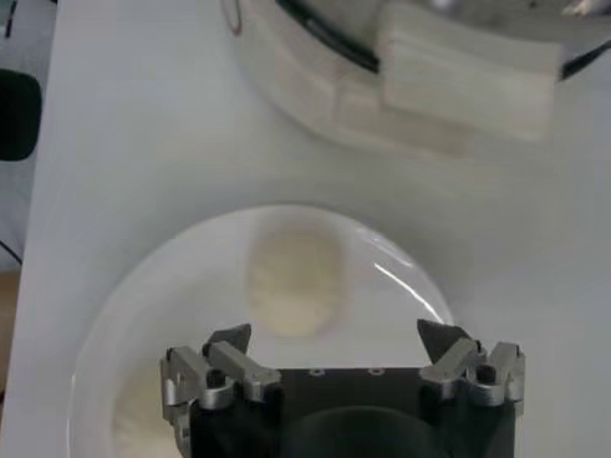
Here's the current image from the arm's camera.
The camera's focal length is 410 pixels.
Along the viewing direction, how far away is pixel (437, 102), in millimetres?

It's roughly 167 mm from the lens.

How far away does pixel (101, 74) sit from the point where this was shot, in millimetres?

342 mm from the camera.

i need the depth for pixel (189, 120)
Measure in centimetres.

About 34.8 cm.

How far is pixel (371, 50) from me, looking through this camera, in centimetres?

Approximately 19.5 cm.

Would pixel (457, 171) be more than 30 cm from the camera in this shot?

Yes.

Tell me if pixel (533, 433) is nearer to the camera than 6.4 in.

No.

